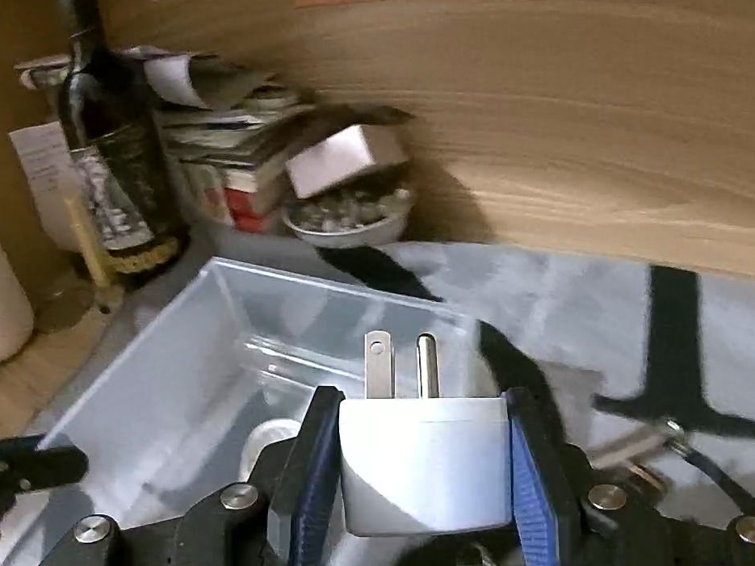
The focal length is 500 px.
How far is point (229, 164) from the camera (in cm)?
36.9
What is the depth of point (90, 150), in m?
0.29
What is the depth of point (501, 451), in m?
0.10
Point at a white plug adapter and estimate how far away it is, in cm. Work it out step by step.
Position in the image: (424, 466)
Edge pixels: (340, 435), (508, 428)
Size in pixels = sqrt((508 - 340)^2 + (435 - 428)^2) = 168 px
Actual size ≈ 3.7 cm
Depth = focal length * actual size / size in pixels = 500 * 3.7 / 168 = 11.0 cm
